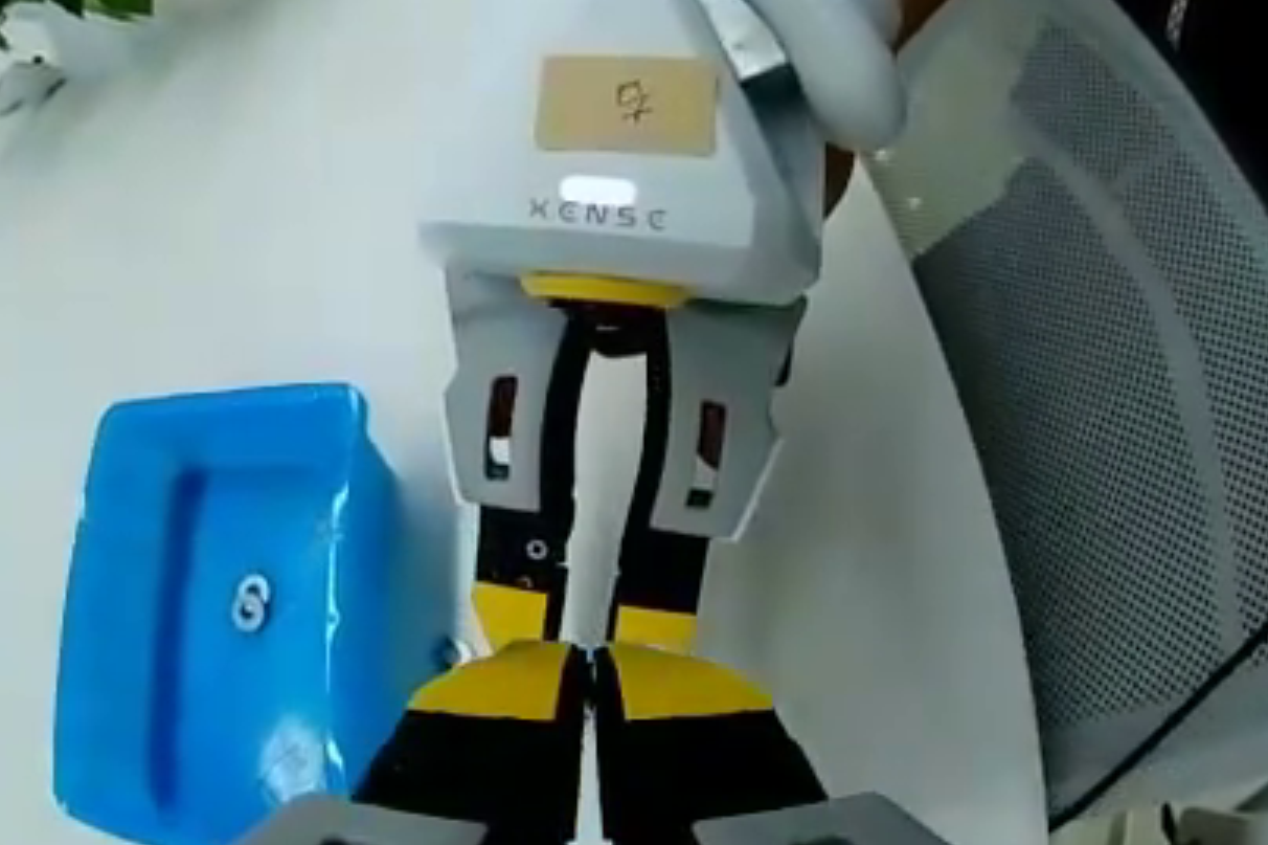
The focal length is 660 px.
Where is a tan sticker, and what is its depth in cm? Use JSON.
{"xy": [610, 105], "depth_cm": 9.0}
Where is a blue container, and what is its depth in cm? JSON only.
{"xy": [246, 639], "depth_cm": 21.7}
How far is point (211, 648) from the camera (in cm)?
21.4
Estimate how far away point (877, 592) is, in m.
0.22
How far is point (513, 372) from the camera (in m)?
0.16
